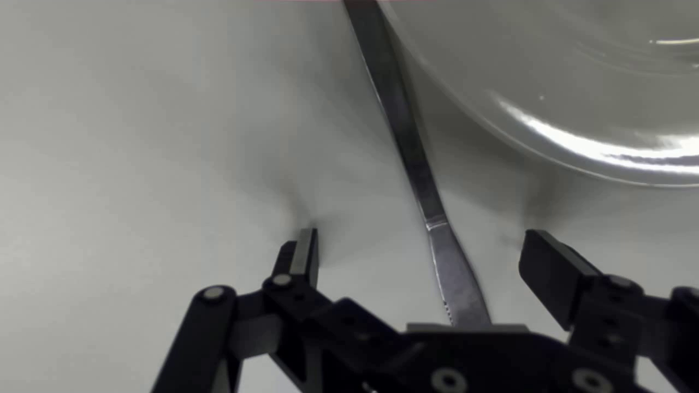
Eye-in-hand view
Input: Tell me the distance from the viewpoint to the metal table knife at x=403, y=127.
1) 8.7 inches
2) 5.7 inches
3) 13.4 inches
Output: 2
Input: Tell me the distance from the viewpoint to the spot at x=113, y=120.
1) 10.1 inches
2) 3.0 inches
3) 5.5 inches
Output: 3
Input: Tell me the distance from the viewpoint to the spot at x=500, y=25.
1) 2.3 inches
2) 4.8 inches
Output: 2
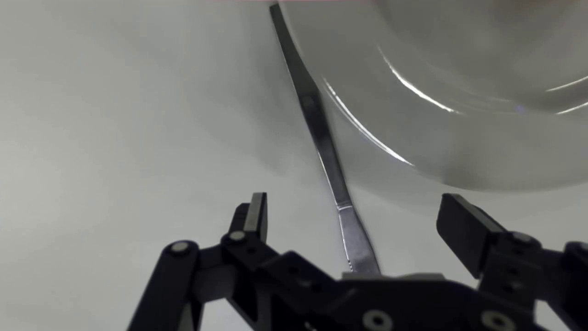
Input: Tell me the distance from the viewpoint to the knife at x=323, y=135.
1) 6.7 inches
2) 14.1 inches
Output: 1
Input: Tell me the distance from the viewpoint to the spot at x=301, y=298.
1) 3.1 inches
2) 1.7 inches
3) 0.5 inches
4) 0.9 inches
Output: 1
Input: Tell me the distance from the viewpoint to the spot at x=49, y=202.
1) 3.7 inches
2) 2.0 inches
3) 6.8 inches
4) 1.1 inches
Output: 3
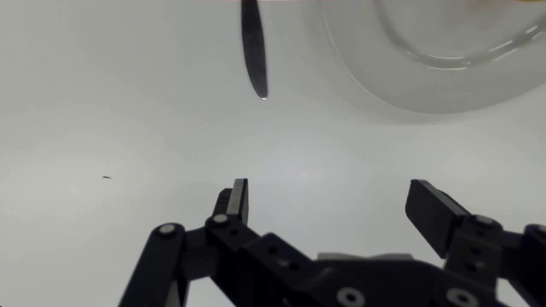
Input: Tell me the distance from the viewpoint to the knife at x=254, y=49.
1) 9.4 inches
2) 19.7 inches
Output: 1
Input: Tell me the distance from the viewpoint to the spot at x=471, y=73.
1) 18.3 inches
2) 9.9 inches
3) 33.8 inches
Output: 2
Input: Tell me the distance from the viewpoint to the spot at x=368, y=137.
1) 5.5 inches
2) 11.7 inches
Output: 2
